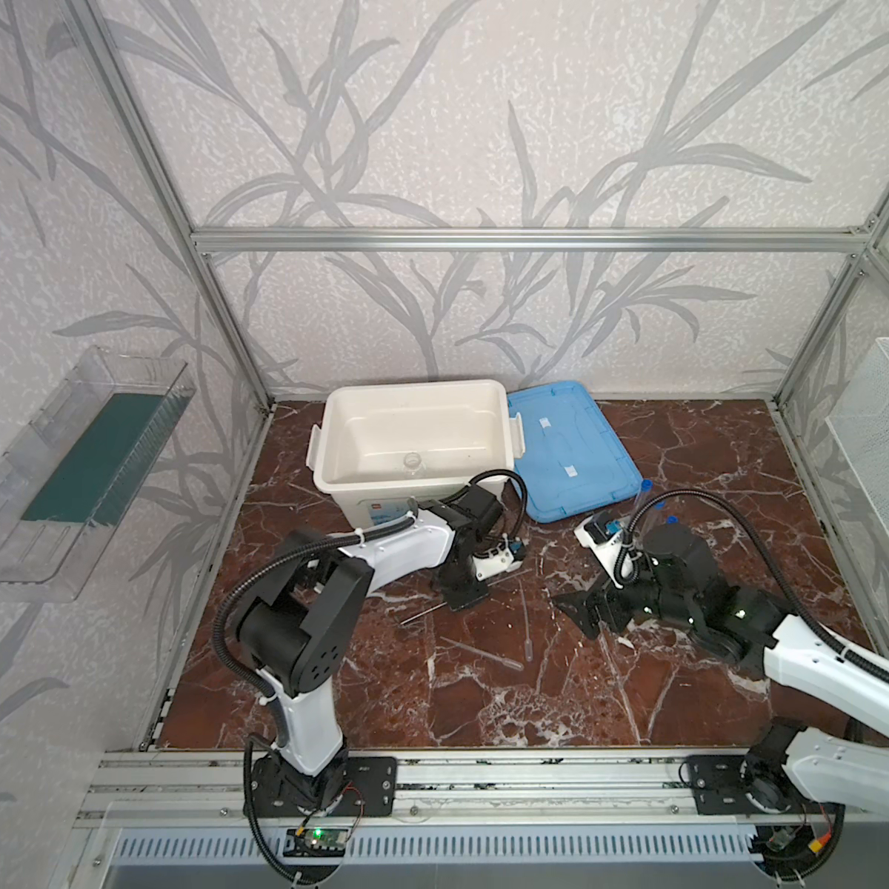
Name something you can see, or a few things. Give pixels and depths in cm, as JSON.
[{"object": "clear plastic pipette", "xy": [528, 650], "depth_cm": 87.4}]
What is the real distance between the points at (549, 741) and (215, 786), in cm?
47.4
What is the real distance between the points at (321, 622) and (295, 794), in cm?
36.1
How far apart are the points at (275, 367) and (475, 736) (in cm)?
86.2
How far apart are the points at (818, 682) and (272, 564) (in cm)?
51.7
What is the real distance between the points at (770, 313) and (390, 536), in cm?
93.2
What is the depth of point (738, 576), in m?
0.962
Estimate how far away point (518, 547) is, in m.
0.867
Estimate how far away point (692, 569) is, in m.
0.587
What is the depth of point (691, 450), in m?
1.159
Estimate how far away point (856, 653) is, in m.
0.504
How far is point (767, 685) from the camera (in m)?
0.845
